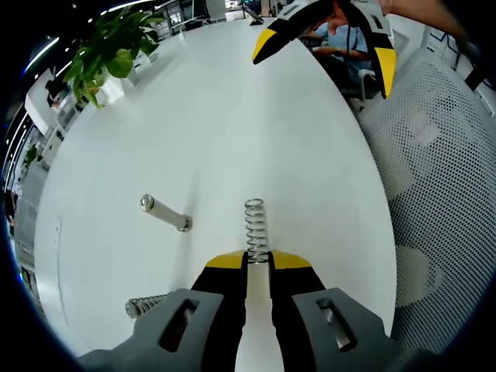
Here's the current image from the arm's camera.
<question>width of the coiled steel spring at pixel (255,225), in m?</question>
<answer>around 0.017 m</answer>
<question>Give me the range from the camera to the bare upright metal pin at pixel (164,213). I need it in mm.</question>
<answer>around 103 mm</answer>
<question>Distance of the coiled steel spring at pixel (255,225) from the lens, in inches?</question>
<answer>around 5.3 in</answer>
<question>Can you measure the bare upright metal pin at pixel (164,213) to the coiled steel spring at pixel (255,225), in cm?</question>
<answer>around 7.3 cm</answer>
